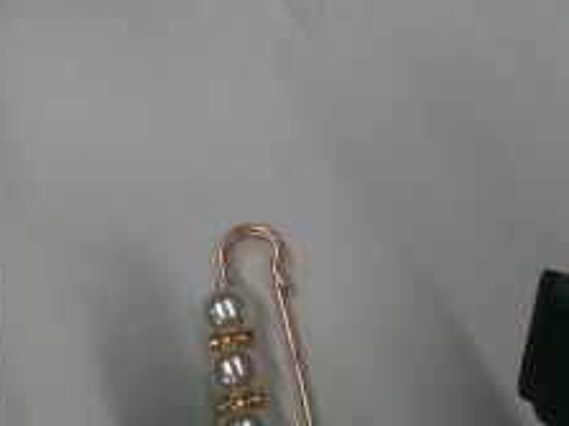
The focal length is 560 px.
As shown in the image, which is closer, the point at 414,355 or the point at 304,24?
the point at 414,355

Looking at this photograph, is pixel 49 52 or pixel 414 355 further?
pixel 49 52

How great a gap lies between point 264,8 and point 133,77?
0.134 feet

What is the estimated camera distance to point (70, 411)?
11.8cm

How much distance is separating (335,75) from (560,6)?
0.056 metres

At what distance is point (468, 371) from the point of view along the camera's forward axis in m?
0.117

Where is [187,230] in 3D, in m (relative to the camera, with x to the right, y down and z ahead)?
(-0.024, 0.004, 0.133)

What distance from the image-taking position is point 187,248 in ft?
0.431

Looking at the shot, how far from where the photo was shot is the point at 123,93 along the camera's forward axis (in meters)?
0.150

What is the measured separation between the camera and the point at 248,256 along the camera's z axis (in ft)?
0.425

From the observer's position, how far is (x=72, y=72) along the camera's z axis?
155mm

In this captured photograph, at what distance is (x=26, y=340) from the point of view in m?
0.125

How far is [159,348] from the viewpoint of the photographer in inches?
4.81

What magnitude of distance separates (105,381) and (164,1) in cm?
10.9

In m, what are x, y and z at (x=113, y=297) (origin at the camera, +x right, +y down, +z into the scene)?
(-0.041, 0.020, 0.128)

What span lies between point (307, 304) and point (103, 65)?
9.0 cm

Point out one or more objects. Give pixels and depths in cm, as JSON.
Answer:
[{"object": "pearl pin", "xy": [253, 409], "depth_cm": 11.0}]
